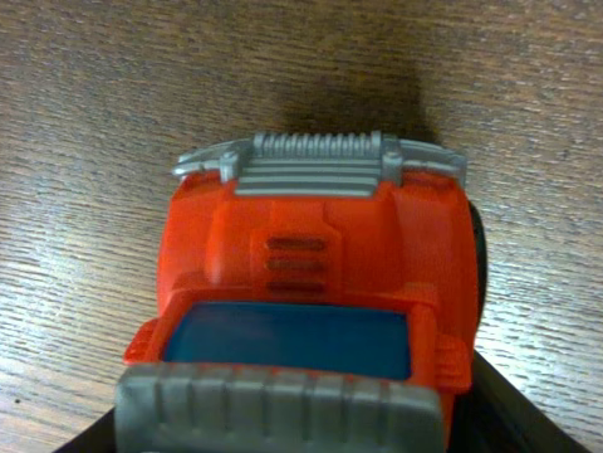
Prompt: What's the z-distance of the spot at pixel x=569, y=219 from the camera (m)? Round it. Reply in plain English.
Response: Roughly 0.10 meters from the viewpoint.

Prompt: Need the farther of the spot at pixel x=578, y=186 and the spot at pixel x=416, y=189 from the camera. Reply in plain English.
Response: It's the spot at pixel x=578, y=186.

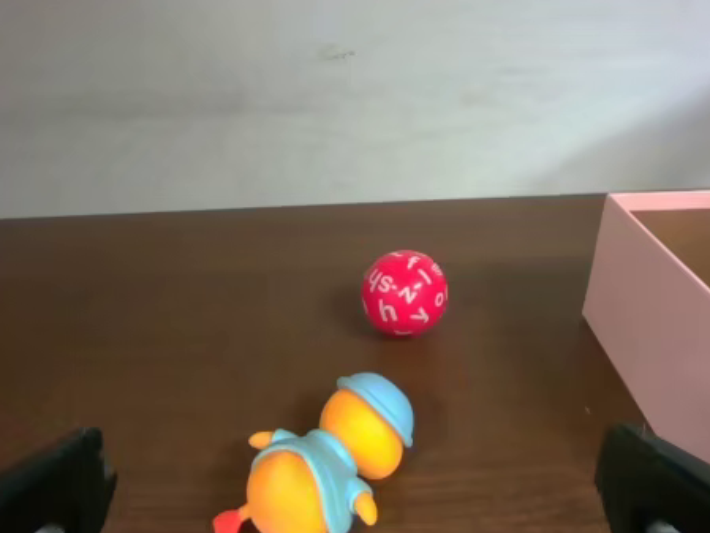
Prompt: What's the z-distance of the spot at pixel x=514, y=506 from the camera (m)? Round it. Reply in plain English.
Response: Roughly 0.27 meters from the viewpoint.

Prompt: Need the farther of the spot at pixel x=426, y=76 and the spot at pixel x=467, y=517 from the camera. Reply in plain English.
Response: It's the spot at pixel x=426, y=76.

